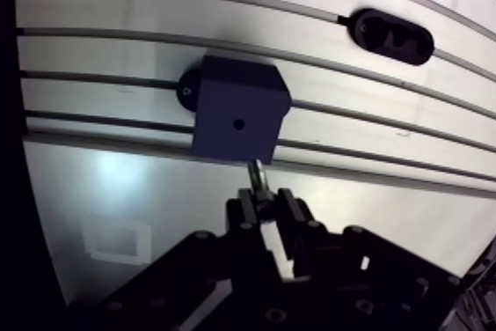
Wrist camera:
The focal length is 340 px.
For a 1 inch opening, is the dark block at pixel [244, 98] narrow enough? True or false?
false
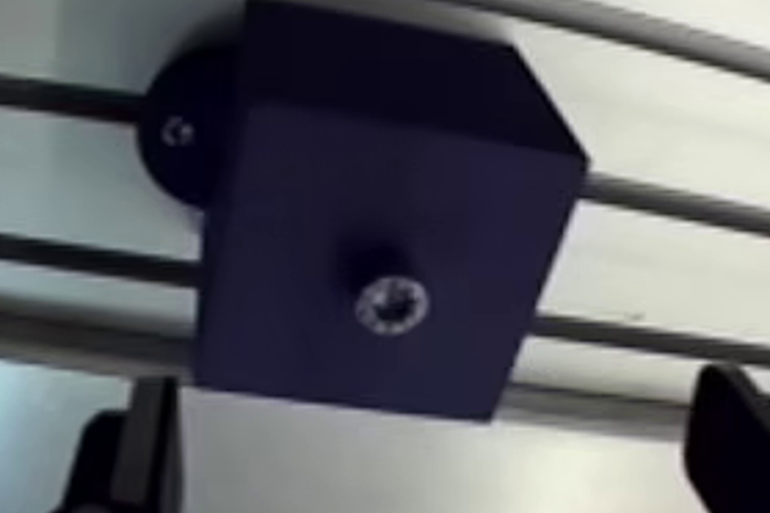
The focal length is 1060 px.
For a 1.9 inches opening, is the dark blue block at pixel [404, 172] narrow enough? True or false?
false
